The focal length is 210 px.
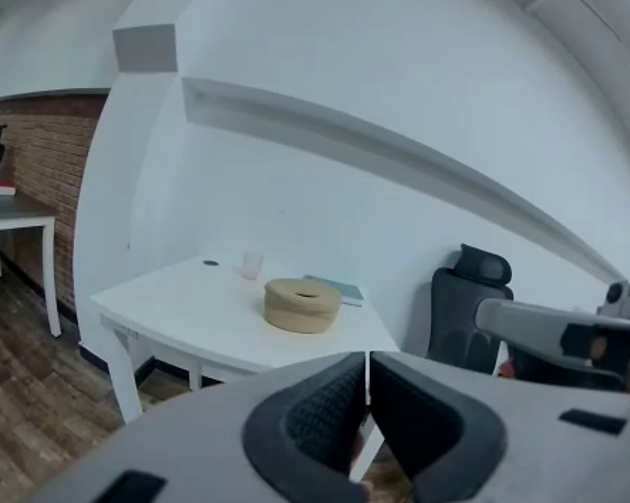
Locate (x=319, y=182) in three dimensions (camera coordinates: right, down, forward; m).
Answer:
(0.013, -0.304, 0.926)

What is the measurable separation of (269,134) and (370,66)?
1.727 feet

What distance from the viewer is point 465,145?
721 mm

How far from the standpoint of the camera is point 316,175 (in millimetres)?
921

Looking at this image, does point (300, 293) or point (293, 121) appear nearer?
point (300, 293)

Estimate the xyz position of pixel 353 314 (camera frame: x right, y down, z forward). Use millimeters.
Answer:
(131, 227, 742)

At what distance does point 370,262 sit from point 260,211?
547 millimetres

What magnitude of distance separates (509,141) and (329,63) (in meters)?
0.931

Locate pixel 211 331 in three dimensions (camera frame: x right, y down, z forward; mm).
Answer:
(-235, 177, 461)

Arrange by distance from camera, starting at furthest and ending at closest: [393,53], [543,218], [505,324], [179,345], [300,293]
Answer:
[543,218], [393,53], [300,293], [179,345], [505,324]

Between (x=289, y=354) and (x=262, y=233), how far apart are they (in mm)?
622

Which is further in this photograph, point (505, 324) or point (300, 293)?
point (300, 293)

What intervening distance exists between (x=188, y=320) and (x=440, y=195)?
109.3 cm

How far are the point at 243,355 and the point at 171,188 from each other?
91.6 cm

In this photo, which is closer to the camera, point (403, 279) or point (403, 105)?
point (403, 105)

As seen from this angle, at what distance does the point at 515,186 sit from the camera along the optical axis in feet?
2.409

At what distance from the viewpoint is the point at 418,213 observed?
0.928 meters

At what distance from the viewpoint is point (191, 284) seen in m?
0.654

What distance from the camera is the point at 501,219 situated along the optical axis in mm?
910

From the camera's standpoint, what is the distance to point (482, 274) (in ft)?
2.707

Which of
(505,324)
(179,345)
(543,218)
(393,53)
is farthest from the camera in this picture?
(543,218)

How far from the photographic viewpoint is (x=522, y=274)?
952 millimetres

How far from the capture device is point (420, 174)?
0.900 meters
